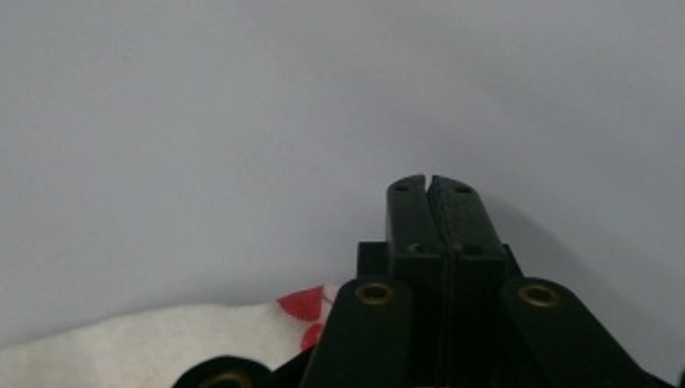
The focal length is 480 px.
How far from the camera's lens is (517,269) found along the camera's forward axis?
0.083 meters

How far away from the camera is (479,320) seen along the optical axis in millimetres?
76

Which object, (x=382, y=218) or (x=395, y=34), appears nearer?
(x=382, y=218)

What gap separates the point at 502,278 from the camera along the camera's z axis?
7.5 cm

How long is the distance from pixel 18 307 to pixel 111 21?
0.312 feet

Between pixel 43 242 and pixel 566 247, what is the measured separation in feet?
0.455

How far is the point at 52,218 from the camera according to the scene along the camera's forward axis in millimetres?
140

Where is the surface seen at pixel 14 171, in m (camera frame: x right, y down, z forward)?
(-0.096, -0.007, 0.148)

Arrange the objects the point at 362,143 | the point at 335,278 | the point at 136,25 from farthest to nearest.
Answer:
the point at 136,25
the point at 362,143
the point at 335,278

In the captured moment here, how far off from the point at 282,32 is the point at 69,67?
0.070 meters

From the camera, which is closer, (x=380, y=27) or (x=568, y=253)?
(x=568, y=253)

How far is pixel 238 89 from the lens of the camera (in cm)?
14.9

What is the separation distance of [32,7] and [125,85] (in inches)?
2.15

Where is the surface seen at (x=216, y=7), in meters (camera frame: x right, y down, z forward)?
(-0.042, -0.063, 0.164)

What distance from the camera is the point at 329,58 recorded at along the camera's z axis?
149 mm

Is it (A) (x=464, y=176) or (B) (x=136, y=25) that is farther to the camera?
(B) (x=136, y=25)

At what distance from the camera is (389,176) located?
13.1 cm

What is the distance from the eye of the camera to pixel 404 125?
0.447 feet

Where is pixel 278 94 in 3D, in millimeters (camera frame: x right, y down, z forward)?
(-19, -30, 146)

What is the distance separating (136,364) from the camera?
118 mm

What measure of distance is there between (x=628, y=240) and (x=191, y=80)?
0.434ft

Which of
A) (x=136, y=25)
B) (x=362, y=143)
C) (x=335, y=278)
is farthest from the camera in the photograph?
(x=136, y=25)
